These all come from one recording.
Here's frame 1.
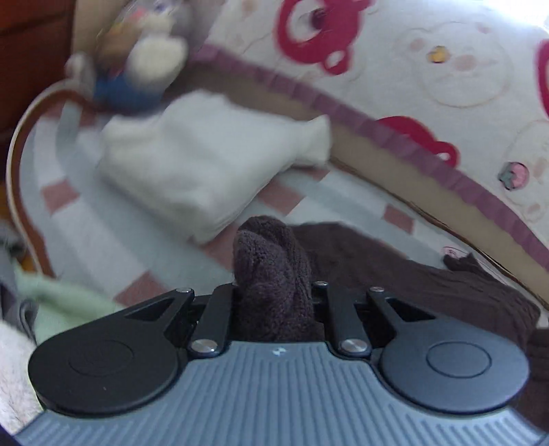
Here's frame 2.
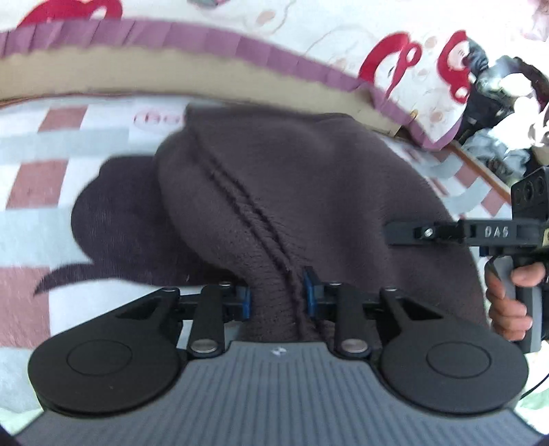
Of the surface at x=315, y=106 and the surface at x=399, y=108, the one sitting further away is the surface at x=399, y=108.
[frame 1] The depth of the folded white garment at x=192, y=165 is 0.299 m.
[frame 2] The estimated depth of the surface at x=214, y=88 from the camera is 0.385 m.
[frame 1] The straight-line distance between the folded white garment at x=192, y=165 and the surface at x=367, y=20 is 0.417 m.
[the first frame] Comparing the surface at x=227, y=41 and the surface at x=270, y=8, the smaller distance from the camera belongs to the surface at x=270, y=8.
